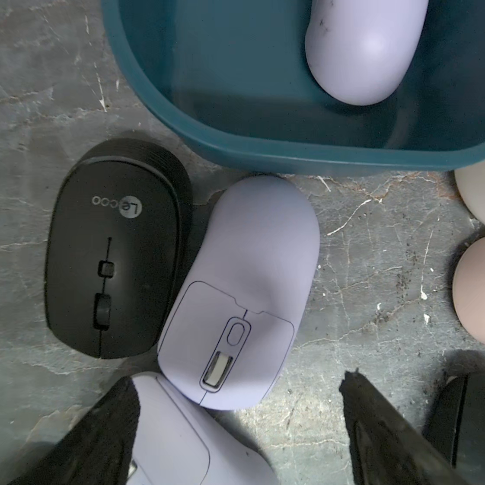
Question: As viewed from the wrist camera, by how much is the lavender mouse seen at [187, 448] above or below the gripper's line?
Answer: 4.4 centimeters down

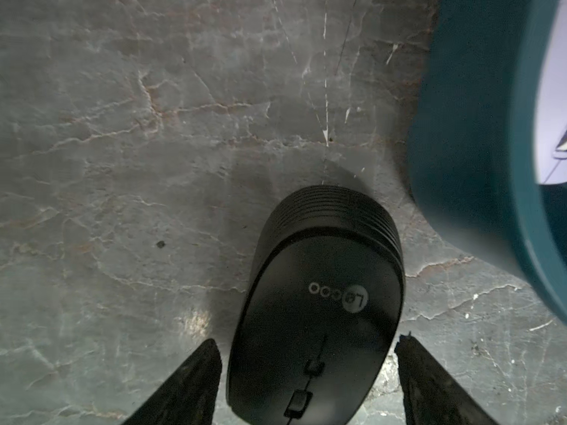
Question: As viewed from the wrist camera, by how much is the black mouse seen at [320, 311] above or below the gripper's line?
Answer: 2.4 centimeters up

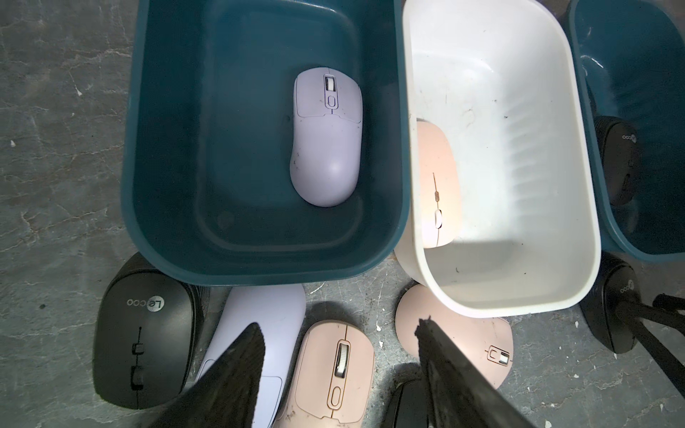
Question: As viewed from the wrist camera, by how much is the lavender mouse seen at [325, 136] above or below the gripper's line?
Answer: 4.9 centimeters up

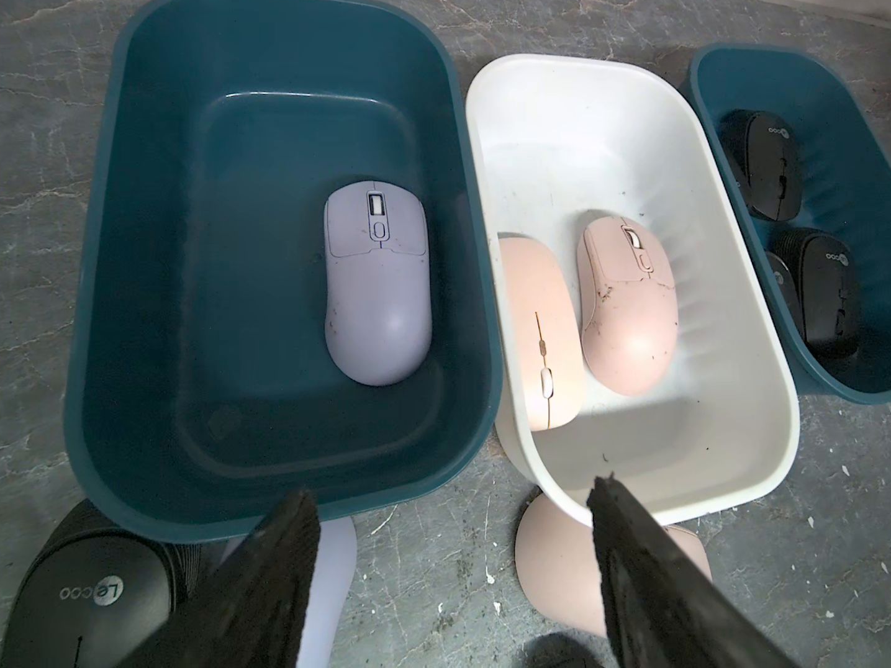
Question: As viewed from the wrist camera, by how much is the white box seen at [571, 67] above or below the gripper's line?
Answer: 8.0 centimeters up

